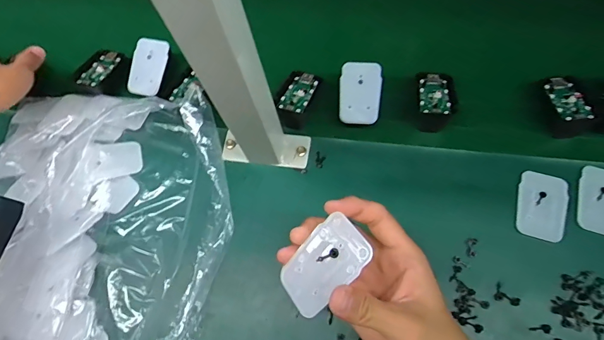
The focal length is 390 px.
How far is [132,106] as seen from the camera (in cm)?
47.3

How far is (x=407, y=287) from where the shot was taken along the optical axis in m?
0.276

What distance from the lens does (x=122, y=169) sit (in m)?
0.454

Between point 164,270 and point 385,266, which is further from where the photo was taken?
point 164,270

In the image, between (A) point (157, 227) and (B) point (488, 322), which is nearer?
(B) point (488, 322)

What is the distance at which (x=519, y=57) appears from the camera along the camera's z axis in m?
0.501

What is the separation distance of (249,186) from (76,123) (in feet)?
0.686

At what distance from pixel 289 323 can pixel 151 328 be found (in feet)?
0.449

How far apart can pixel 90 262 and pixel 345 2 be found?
560 millimetres

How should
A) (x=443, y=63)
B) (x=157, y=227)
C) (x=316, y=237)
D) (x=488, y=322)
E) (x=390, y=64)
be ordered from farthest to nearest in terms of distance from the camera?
(x=390, y=64) → (x=443, y=63) → (x=157, y=227) → (x=488, y=322) → (x=316, y=237)

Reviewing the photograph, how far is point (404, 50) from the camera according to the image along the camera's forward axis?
63.2 cm

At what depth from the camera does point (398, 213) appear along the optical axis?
414 millimetres

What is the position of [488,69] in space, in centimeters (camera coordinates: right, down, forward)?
(25.2, -13.7, 52.7)

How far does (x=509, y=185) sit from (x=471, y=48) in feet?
0.793

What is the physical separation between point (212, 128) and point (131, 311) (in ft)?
0.688

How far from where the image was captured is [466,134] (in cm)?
45.1

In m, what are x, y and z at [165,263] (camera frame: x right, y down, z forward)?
(-0.143, 0.098, 0.406)

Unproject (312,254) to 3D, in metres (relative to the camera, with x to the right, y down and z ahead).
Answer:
(0.007, 0.060, 0.277)

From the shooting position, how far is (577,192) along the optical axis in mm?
403

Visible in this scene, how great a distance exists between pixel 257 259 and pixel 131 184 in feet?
0.563

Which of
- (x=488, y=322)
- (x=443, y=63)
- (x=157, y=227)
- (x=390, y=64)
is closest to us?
(x=488, y=322)

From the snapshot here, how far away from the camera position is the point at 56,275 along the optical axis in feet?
1.290
